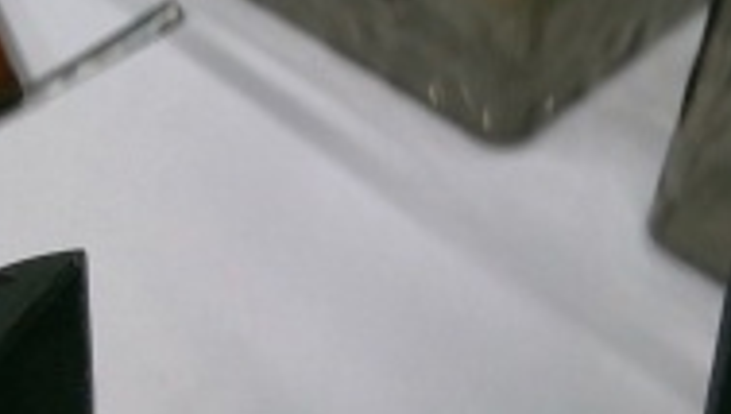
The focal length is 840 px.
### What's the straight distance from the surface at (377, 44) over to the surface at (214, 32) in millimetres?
59 mm.

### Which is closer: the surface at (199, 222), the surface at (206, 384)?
The surface at (206, 384).

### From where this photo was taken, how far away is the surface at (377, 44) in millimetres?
236 mm.

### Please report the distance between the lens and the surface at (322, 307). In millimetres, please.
190 mm.

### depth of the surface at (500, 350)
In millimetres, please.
181 mm.

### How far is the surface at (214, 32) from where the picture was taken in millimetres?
264 mm.

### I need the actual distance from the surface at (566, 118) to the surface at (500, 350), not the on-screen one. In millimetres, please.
78 mm.

